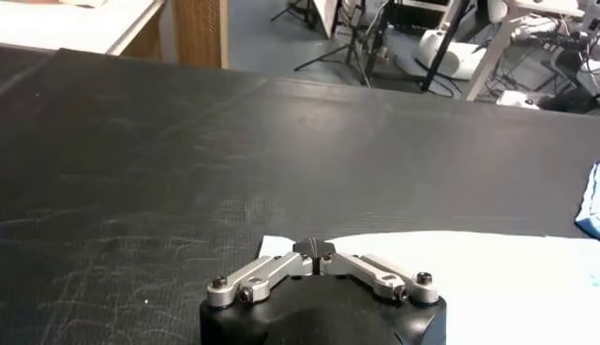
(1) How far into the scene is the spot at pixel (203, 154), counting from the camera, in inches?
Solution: 10.8
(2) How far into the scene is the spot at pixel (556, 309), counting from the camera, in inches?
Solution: 8.6
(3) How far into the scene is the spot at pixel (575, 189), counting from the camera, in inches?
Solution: 13.1
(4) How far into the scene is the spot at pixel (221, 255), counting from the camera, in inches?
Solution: 8.1
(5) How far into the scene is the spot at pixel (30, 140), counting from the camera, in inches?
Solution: 9.9
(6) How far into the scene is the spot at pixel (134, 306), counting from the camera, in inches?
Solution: 6.8
